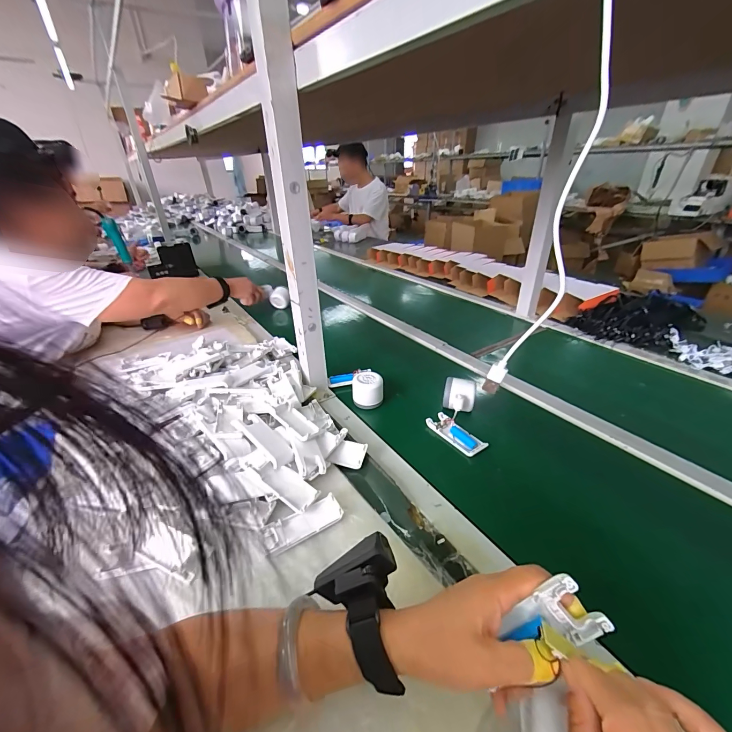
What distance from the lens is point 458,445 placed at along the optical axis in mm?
556

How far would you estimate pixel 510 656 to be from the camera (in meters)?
0.218

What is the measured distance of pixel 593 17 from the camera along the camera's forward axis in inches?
21.12

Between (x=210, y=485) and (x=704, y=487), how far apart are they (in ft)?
2.246

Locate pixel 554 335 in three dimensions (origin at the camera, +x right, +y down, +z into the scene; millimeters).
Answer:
(501, -80, 900)

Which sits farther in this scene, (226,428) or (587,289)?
(587,289)

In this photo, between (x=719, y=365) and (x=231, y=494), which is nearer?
(x=231, y=494)

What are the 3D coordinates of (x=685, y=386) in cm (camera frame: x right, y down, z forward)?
(65.5, 4.2, 69.6)

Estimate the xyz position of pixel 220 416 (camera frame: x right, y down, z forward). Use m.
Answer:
(-0.227, 0.078, 0.529)

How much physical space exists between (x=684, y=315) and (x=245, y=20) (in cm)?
132.8

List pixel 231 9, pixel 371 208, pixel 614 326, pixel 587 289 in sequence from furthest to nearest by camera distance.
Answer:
1. pixel 371 208
2. pixel 587 289
3. pixel 614 326
4. pixel 231 9

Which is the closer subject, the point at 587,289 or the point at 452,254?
the point at 587,289

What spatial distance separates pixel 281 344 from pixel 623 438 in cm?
71.1

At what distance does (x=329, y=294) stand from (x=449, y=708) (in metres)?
1.116

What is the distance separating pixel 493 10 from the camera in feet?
0.802

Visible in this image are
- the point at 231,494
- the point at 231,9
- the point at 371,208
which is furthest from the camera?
the point at 371,208

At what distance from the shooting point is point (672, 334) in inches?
33.47

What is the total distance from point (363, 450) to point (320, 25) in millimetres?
536

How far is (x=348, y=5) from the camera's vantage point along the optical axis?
1.153 feet

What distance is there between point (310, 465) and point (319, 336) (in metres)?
0.248

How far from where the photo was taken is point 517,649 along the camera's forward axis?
0.725 ft

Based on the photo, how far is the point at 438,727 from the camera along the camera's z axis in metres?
0.272

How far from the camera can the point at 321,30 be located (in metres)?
0.395
